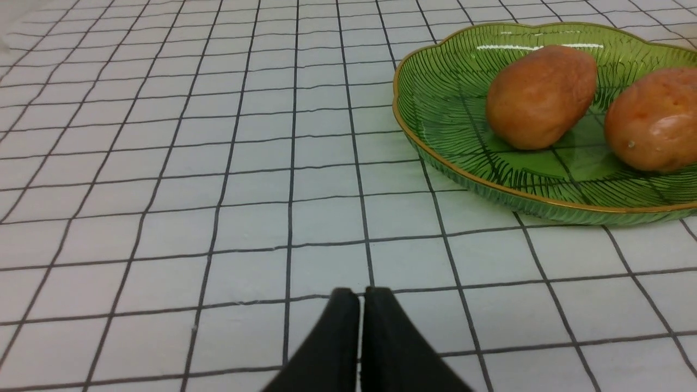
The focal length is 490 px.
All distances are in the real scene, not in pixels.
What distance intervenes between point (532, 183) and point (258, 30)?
1.173ft

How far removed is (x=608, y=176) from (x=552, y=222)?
0.198ft

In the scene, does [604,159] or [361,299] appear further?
[604,159]

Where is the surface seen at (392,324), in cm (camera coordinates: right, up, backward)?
(0.8, -2.4, -9.6)

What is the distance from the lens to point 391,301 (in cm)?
10.5

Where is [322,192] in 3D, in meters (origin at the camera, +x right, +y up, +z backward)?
(-0.019, 0.007, -0.338)

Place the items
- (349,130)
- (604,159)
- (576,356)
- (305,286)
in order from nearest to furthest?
(576,356)
(305,286)
(604,159)
(349,130)

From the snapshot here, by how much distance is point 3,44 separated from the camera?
53.4 cm

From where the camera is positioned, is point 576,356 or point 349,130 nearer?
point 576,356

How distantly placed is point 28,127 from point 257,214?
0.24 metres

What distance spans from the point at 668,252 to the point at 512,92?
0.448ft

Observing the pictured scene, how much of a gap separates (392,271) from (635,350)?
128 millimetres

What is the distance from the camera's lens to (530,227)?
1.012 ft

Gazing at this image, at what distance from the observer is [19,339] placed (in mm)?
258

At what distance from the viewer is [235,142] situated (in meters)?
0.39

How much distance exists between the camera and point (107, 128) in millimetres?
406

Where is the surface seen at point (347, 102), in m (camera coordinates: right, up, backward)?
(-0.003, 0.087, -0.429)

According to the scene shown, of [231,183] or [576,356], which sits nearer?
[576,356]

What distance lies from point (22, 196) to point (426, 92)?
12.25 inches

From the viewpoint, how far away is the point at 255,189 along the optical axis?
0.34 m

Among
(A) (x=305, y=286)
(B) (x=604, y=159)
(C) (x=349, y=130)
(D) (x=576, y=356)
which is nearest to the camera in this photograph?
(D) (x=576, y=356)

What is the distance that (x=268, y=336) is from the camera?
255mm

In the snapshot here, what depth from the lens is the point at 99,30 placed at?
1.819 feet
